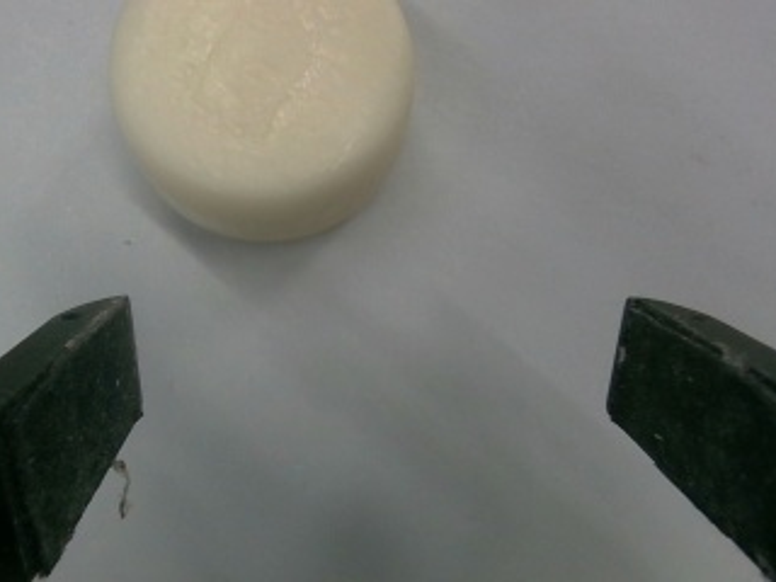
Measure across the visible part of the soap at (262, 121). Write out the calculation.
True span ~ 5.8 cm
Edge pixels: (120, 121), (406, 121)
Apparent span = 406 - 120 = 286 px
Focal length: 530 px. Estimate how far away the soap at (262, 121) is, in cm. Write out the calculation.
Depth = focal length * true span / apparent span = 530 * 5.8 / 286 = 10.7 cm
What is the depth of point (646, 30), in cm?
13.9
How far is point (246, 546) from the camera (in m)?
0.126
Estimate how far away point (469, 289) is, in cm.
13.2
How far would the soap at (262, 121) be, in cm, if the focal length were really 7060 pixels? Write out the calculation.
Depth = focal length * true span / apparent span = 7060 * 5.8 / 286 = 143.2 cm
